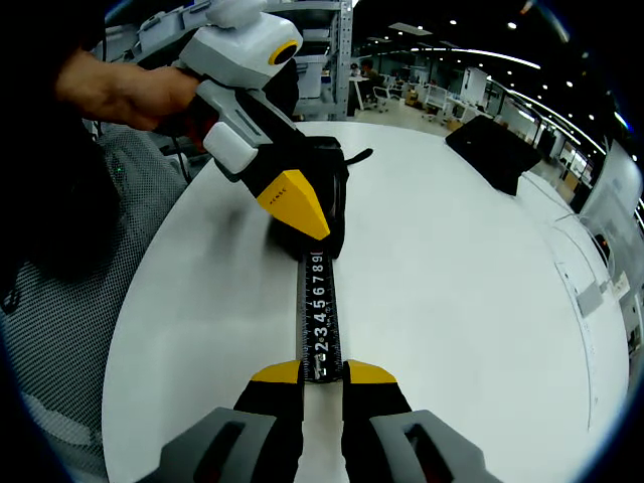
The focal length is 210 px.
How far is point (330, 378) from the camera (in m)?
0.103
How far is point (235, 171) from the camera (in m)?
0.123
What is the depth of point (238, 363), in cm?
12.4
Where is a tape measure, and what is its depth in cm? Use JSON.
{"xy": [318, 309], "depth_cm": 12.9}
